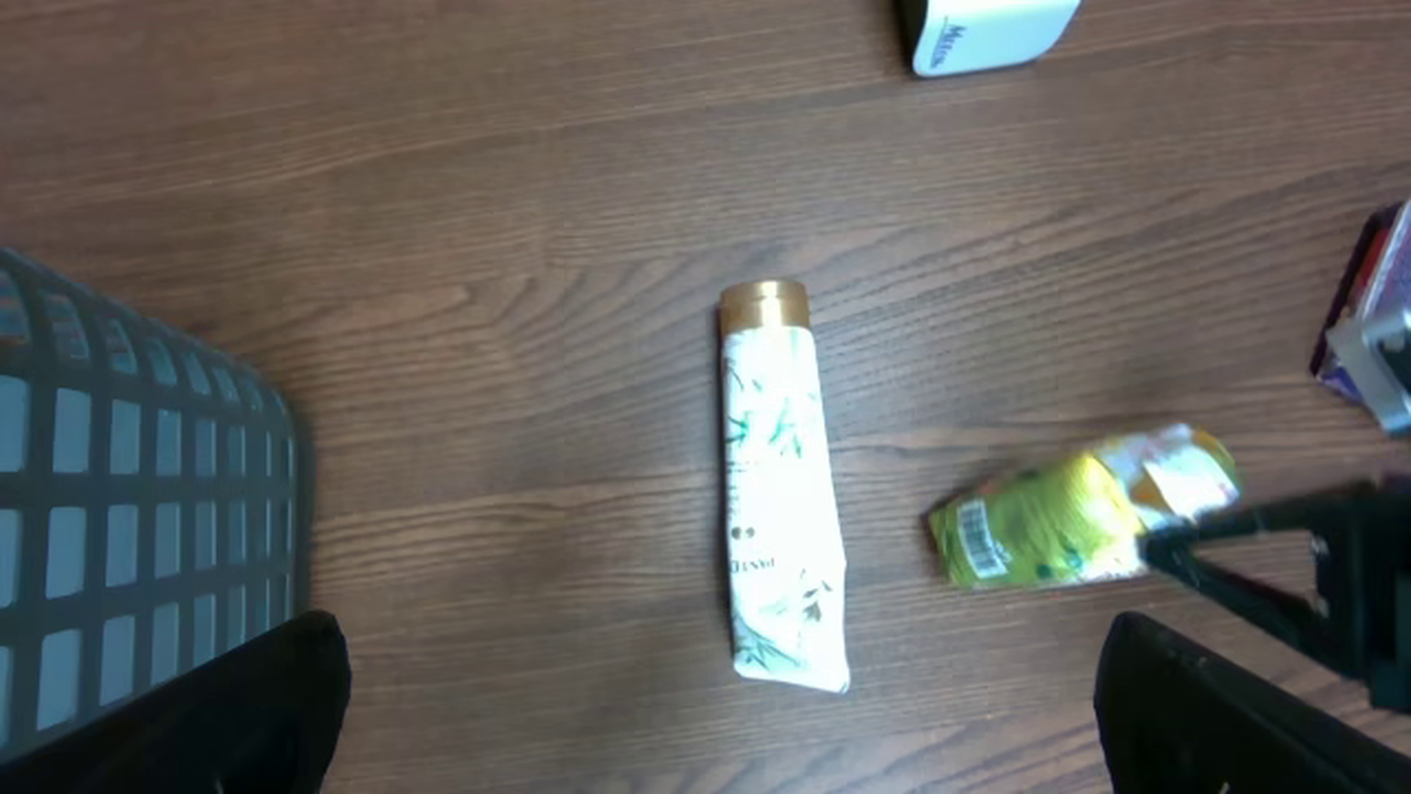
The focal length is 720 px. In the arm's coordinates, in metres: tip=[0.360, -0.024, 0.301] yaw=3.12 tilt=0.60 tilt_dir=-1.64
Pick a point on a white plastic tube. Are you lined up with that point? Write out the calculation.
White plastic tube: pixel (781, 508)
Where the gripper would land if it went straight down: (688, 540)
Offset right in the image ≈ 0.046 m
Offset up in the image ≈ 0.018 m
Image right, in the arm's axes = (cos(yaw), sin(yaw)) = (cos(3.12), sin(3.12)) = (-1.000, 0.022)
Image up, in the arm's axes = (-sin(yaw), cos(yaw)) = (-0.022, -1.000)
Move = offset right * image right + offset up * image up = 0.046 * (-1.000, 0.022) + 0.018 * (-0.022, -1.000) = (-0.046, -0.017) m
New position = tip + move = (0.360, -0.024) + (-0.046, -0.017) = (0.314, -0.041) m
Length of the move = sqrt((-0.046)^2 + (-0.017)^2) = 0.049 m
Lined up (within 0.02 m)? 0.049 >= 0.02, so no
